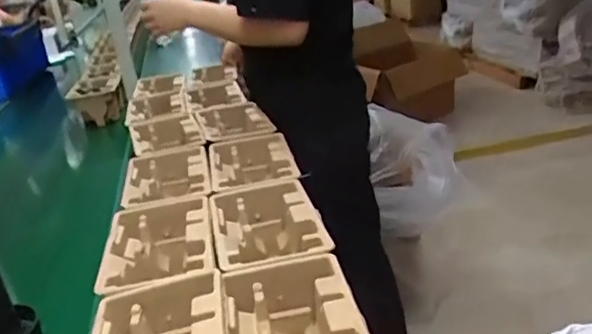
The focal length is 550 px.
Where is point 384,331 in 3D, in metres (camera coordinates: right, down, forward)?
(0.272, 0.507, 1.707)

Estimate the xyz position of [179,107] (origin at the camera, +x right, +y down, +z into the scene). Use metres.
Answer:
(-0.264, -0.134, 1.256)

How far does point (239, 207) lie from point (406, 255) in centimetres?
92.1

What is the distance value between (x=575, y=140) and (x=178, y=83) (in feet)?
6.07

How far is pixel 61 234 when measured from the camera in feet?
6.18

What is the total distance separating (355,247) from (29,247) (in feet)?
3.50

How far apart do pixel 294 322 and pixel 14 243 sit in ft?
4.73

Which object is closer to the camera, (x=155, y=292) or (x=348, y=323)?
(x=348, y=323)

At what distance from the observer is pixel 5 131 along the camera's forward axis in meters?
1.94

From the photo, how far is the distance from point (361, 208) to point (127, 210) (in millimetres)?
738

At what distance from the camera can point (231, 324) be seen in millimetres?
586

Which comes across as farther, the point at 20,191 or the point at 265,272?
the point at 20,191

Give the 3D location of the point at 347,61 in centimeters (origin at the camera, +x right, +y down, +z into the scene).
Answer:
(8.9, -18.3, 95.9)

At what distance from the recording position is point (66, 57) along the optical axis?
235.3cm

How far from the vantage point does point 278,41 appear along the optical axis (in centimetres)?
97.4

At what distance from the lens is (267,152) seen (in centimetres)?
99.8

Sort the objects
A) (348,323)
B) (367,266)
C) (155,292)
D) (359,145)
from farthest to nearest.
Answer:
(367,266) > (359,145) > (155,292) > (348,323)

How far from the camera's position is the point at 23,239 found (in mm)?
1843

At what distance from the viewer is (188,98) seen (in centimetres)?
133.9

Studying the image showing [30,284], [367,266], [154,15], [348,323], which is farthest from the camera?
[30,284]

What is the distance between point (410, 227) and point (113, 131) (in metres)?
0.89

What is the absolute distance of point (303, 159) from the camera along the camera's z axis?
52.13 inches

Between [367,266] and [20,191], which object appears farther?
[20,191]
